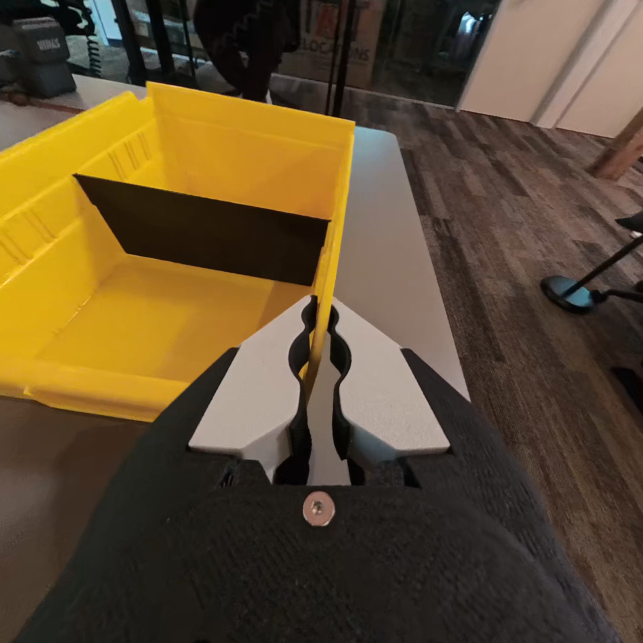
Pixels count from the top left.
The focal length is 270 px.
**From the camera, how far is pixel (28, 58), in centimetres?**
It's 40.8 centimetres away.

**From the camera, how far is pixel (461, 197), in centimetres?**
It's 189.8 centimetres away.

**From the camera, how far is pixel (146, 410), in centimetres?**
It's 13.5 centimetres away.

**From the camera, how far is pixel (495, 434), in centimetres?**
It's 6.7 centimetres away.

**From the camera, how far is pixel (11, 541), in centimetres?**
It's 13.9 centimetres away.

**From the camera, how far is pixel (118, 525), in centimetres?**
It's 5.2 centimetres away.

